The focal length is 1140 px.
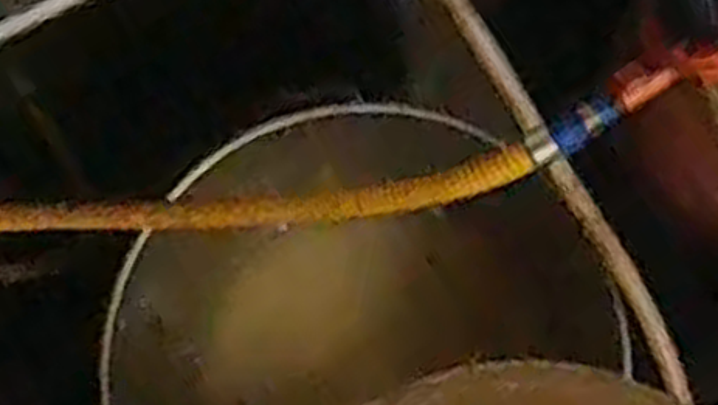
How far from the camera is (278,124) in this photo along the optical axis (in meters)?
0.95

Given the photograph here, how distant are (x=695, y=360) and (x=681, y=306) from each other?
4.6cm

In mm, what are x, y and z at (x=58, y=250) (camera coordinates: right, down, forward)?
(-294, 47, 1127)

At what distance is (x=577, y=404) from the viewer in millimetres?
611

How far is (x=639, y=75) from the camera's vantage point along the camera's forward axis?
624mm

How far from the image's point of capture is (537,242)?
1273 millimetres

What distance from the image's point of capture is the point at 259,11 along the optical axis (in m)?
1.37

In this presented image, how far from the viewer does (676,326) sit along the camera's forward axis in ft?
3.08

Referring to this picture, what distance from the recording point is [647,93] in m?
0.63

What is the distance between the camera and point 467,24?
83.7cm

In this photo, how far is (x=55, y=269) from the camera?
1.13 metres

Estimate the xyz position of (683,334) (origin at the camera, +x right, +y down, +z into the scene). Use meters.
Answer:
(0.269, 0.109, 0.939)

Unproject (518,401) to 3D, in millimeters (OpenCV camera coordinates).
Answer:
(86, 107, 614)
